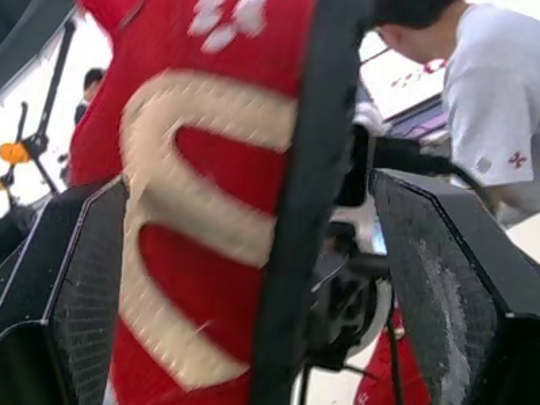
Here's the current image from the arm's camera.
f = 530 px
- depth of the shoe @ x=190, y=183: 11.8 cm
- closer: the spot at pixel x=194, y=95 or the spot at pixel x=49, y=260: the spot at pixel x=49, y=260
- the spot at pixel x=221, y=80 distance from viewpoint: 11.7 cm
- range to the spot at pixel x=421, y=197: 8.9 cm
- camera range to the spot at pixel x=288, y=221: 11.2 cm
